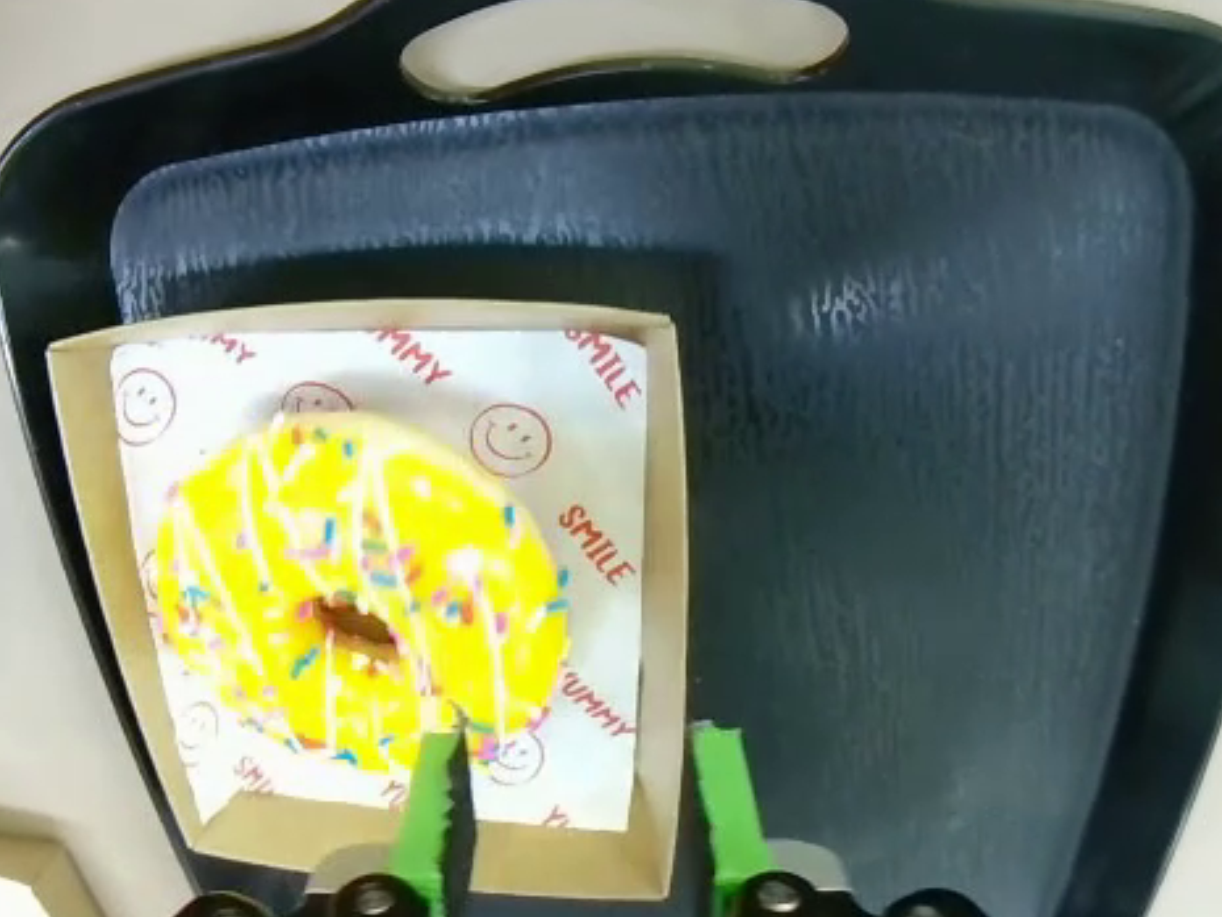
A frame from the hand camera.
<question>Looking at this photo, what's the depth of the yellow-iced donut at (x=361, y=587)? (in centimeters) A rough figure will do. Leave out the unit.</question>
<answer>19</answer>
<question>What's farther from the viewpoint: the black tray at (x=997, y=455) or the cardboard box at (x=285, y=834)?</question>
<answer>cardboard box</answer>
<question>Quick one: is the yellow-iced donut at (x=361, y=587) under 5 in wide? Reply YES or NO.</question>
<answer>YES</answer>
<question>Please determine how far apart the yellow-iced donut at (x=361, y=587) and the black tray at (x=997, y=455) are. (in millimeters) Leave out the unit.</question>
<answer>143</answer>
